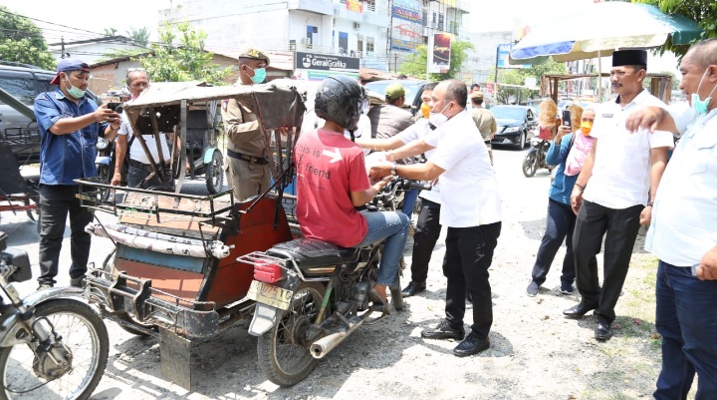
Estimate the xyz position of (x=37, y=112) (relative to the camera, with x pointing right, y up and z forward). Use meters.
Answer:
(-2.68, 0.73, 4.34)

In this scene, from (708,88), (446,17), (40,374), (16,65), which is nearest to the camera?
(708,88)

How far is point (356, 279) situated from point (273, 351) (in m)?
0.90

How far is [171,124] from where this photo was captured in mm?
4250

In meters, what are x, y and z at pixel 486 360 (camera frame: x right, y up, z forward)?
(0.94, -1.18, 3.83)

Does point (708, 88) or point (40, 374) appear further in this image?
point (40, 374)

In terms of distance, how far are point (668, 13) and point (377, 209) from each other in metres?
4.97

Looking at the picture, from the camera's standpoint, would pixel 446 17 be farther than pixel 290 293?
Yes

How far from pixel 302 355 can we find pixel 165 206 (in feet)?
4.37

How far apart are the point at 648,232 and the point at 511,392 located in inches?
53.6

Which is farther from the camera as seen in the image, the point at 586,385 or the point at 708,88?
the point at 586,385

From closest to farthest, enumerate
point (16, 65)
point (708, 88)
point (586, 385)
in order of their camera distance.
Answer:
point (708, 88)
point (586, 385)
point (16, 65)

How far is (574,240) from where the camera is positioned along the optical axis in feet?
14.3

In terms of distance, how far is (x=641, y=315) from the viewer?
15.3 ft

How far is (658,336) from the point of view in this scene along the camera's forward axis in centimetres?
421

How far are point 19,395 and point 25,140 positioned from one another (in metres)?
5.90

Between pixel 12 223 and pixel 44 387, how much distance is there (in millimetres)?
5331

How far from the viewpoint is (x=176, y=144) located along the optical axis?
435 cm

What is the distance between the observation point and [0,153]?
5.44 m

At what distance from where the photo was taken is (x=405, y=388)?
341cm

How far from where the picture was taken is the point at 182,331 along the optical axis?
303 cm

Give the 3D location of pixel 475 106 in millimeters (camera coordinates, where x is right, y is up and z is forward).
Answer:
(1805, 1444, 8031)

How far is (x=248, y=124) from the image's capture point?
4555 mm
